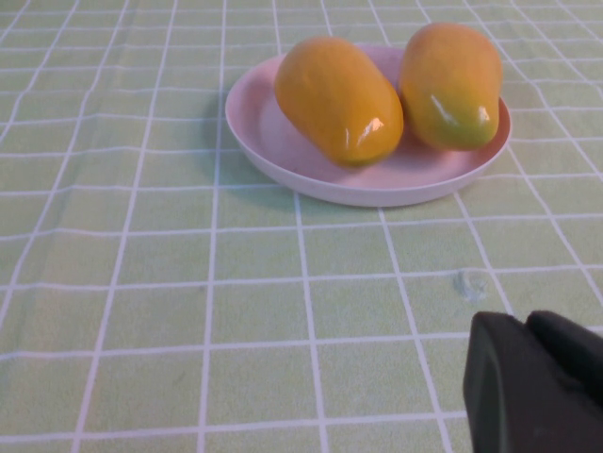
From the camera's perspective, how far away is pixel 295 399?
23.9 centimetres

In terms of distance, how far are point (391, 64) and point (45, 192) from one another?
0.867ft

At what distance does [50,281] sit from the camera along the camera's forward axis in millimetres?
287

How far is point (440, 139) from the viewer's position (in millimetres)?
341

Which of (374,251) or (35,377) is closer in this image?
(35,377)

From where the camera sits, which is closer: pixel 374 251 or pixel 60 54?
pixel 374 251

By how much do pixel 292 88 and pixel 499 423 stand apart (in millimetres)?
304

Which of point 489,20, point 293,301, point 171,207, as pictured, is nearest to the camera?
point 293,301

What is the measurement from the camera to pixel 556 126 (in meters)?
0.402

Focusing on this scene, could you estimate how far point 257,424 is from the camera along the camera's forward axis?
9.08 inches

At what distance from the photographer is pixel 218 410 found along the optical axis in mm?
235

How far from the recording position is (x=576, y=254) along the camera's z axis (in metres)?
0.305

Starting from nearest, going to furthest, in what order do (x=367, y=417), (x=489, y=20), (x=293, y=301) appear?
(x=367, y=417), (x=293, y=301), (x=489, y=20)

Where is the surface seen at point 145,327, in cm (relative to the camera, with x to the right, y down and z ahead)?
(-7.1, 4.4, 26.6)

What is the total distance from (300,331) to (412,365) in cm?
5.3

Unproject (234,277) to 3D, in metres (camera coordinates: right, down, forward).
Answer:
(-0.033, 0.022, 0.291)

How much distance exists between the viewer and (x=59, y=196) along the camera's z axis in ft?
1.110

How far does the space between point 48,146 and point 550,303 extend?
31.7cm

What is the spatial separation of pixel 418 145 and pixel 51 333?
0.806 feet

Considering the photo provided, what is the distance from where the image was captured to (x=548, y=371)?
3.45 inches

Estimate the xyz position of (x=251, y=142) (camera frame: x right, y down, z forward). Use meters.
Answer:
(-0.031, -0.060, 0.372)

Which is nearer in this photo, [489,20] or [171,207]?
[171,207]

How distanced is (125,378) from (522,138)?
0.977 feet
